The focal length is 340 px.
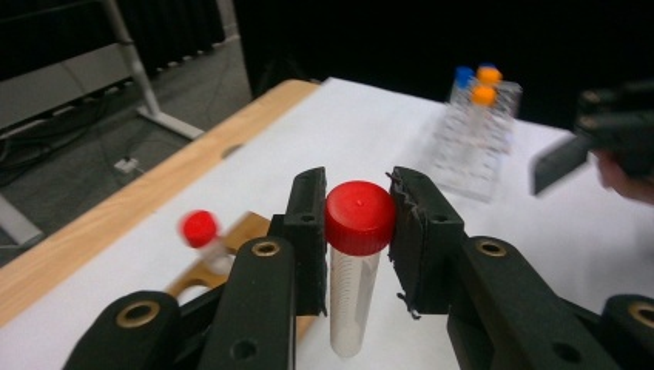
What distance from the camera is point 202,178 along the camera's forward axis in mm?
427

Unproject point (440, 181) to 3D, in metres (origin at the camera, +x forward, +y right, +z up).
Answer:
(0.408, 0.138, 0.006)

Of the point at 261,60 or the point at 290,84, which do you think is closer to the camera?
the point at 290,84

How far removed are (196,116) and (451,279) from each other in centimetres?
188.2

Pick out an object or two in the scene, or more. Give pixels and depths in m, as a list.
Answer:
- red-capped tube [355,270]: 0.098 m

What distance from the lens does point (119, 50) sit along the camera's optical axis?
1.501m

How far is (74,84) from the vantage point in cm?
141.6

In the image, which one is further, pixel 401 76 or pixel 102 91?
pixel 102 91

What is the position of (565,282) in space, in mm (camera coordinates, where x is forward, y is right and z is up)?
(302, 217, -89)

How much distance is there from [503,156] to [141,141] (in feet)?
5.353

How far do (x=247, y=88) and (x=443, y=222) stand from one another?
206.1 centimetres

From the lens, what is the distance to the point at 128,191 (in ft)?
1.447

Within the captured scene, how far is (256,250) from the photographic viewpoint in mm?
68

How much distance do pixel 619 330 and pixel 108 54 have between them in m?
1.849

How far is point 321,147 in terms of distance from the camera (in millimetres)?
470

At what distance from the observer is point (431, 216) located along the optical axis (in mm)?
73

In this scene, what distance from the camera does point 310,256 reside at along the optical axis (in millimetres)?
76

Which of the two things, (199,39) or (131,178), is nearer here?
(131,178)
